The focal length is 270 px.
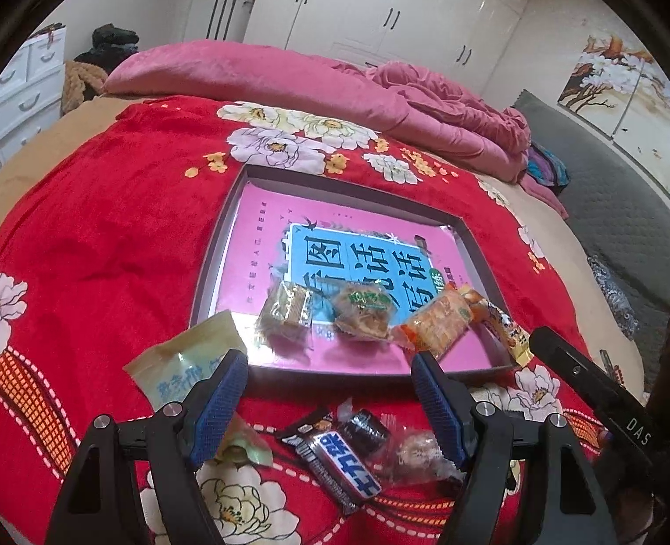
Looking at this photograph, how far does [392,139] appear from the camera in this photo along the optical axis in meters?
0.518

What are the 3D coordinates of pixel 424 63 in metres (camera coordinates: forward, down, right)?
(1.925, -2.010, 0.859)

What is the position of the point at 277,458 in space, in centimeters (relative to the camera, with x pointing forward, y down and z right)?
(13.8, 11.6, -3.6)

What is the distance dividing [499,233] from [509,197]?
460mm

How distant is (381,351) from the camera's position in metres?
0.214

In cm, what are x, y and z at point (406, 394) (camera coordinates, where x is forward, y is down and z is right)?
(19.5, 9.7, 5.8)

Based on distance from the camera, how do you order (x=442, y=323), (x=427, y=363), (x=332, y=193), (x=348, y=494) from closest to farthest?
(x=427, y=363) → (x=348, y=494) → (x=442, y=323) → (x=332, y=193)

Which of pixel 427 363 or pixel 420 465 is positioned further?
pixel 420 465

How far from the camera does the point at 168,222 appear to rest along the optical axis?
8.80 inches

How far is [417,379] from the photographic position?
105 millimetres

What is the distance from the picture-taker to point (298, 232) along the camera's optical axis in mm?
273

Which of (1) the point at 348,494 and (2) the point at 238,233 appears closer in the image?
(1) the point at 348,494

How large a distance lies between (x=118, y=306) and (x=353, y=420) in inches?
7.61

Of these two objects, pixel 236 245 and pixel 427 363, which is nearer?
pixel 427 363

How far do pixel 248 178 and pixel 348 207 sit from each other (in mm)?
126

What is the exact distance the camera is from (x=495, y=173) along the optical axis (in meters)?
0.832

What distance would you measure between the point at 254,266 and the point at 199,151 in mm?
210

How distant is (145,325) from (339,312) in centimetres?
14.9

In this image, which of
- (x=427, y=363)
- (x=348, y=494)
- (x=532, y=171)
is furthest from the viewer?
(x=532, y=171)

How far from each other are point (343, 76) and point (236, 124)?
400mm

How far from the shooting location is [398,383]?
0.604 ft

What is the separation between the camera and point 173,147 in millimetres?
299

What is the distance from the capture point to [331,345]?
20.4 cm
